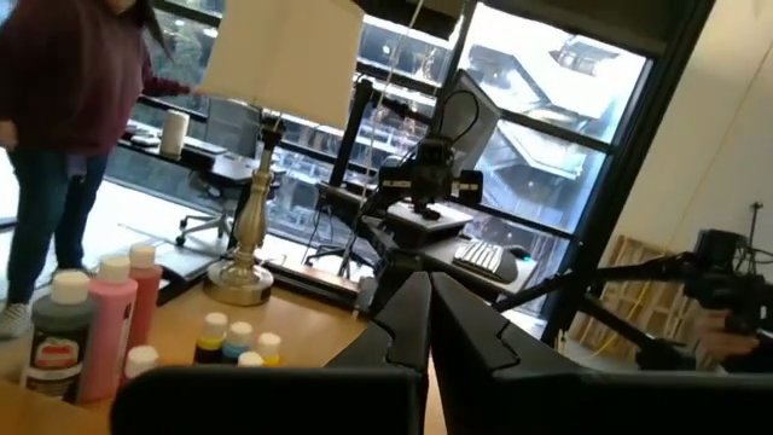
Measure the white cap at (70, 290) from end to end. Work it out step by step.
True span ~ 3.0 cm
Endpoints: (70, 271), (70, 303)
Span in pixels = 303 - 271 = 32 px
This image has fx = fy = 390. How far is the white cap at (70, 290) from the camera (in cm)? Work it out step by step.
Distance from the camera = focal length * true span / span in pixels = 390 * 3.0 / 32 = 36.6 cm
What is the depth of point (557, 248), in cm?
351.8
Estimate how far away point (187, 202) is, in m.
3.505
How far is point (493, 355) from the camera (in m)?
0.062
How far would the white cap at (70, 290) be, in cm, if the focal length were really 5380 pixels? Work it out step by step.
Distance from the camera = focal length * true span / span in pixels = 5380 * 3.0 / 32 = 504.4 cm
